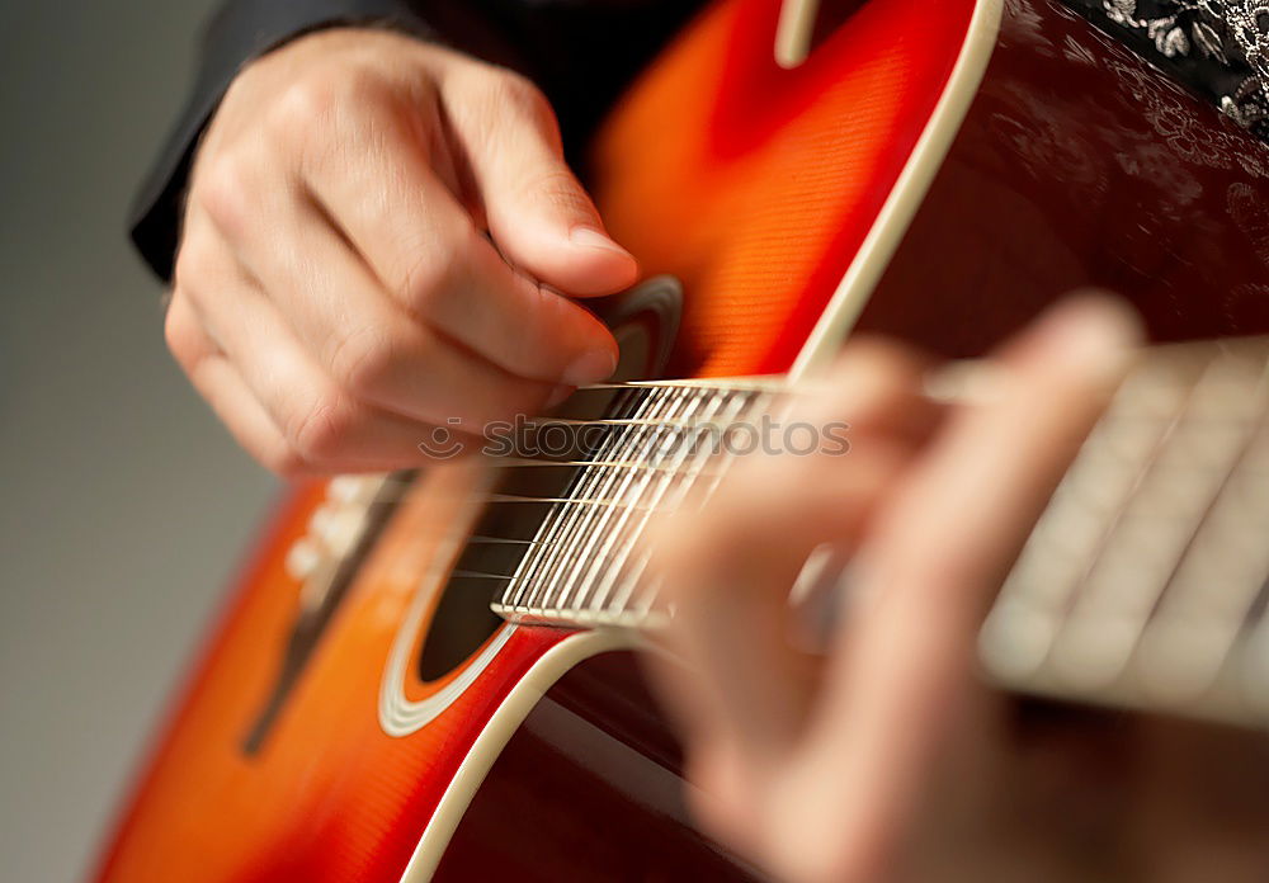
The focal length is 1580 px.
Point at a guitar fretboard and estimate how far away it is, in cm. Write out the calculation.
Pixel: (626, 504)
Edges: (534, 621), (737, 385)
Apparent span = sqrt((737 - 534)**2 + (621 - 385)**2) = 311 px
Actual span ~ 6.0 cm
Depth = focal length * actual span / apparent span = 1580 * 6.0 / 311 = 30.5 cm
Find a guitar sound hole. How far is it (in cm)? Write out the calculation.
Pixel: (504, 546)
Edges: (423, 680), (595, 391)
Apparent span = sqrt((595 - 423)**2 + (680 - 391)**2) = 336 px
Actual span ~ 7.5 cm
Depth = focal length * actual span / apparent span = 1580 * 7.5 / 336 = 35.3 cm
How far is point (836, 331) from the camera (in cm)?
28.8
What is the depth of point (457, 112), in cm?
37.3
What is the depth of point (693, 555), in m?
0.242
